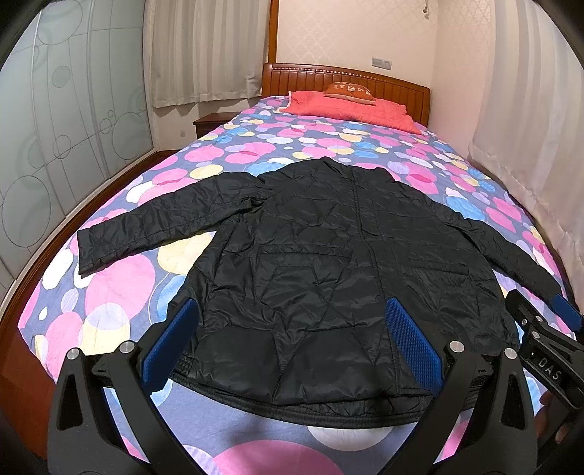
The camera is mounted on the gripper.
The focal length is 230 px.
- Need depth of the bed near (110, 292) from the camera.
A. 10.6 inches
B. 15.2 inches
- A
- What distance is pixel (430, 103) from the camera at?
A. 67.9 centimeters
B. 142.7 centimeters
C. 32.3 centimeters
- B
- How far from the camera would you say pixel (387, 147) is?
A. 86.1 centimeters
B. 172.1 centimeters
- A
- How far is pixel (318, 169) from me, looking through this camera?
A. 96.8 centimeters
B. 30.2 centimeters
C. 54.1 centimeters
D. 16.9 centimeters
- C
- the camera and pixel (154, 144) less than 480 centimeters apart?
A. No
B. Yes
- B
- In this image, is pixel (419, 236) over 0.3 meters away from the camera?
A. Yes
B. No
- A
